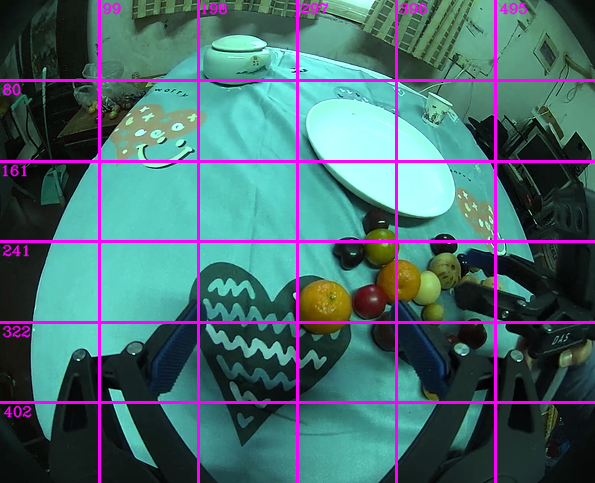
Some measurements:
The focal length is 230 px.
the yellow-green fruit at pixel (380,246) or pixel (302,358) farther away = yellow-green fruit at pixel (380,246)
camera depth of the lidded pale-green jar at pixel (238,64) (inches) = 12.3
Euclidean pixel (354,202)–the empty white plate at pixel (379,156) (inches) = 4.8
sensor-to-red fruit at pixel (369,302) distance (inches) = 7.5
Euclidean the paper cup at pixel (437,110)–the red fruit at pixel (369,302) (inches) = 21.2
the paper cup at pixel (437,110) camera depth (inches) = 17.2
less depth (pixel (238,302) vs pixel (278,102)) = pixel (238,302)
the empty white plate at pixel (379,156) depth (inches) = 12.9
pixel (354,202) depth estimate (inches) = 10.5
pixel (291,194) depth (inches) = 9.9
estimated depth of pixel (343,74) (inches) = 19.2
